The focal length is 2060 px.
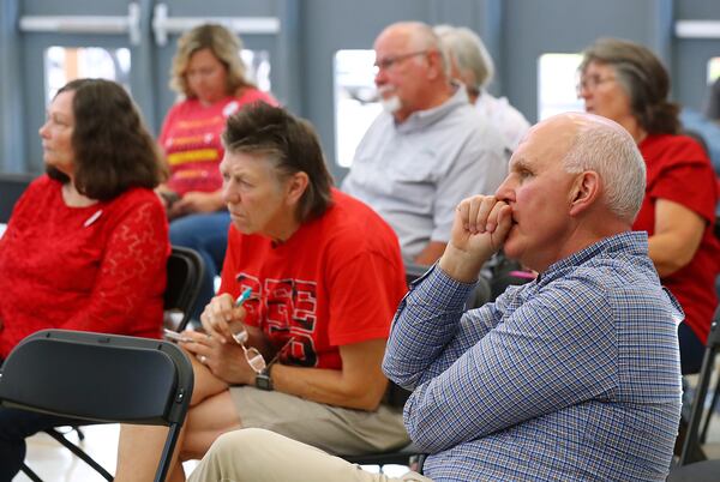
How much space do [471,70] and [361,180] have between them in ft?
5.46

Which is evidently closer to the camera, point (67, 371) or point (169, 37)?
point (67, 371)

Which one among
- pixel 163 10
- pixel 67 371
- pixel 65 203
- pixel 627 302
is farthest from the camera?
pixel 163 10

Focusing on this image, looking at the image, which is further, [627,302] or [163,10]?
[163,10]

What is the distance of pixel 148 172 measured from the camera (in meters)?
5.86

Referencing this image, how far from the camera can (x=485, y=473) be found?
345cm

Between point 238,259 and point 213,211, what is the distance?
3.25m

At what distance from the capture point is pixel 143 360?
4422 millimetres

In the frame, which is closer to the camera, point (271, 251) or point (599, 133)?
point (599, 133)

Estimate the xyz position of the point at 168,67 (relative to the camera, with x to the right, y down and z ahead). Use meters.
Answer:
(-1.30, -1.17, 13.95)

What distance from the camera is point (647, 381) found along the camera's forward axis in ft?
10.9

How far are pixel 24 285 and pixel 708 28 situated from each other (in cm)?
556

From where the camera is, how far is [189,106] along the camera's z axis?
928 centimetres

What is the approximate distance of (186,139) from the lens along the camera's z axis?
356 inches

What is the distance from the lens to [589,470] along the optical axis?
11.0ft

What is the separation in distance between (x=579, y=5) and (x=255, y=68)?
2.93 meters

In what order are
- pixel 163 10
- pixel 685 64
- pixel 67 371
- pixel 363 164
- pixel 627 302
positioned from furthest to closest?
pixel 163 10, pixel 685 64, pixel 363 164, pixel 67 371, pixel 627 302

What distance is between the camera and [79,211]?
229 inches

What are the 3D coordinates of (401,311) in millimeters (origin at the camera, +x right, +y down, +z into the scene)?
(78, 132, 3876)

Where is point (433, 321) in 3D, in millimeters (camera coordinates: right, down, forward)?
(135, 148, 3769)

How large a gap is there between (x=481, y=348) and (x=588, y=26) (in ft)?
26.0

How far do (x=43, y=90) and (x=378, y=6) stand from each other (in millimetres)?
3490

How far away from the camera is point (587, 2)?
36.7 feet
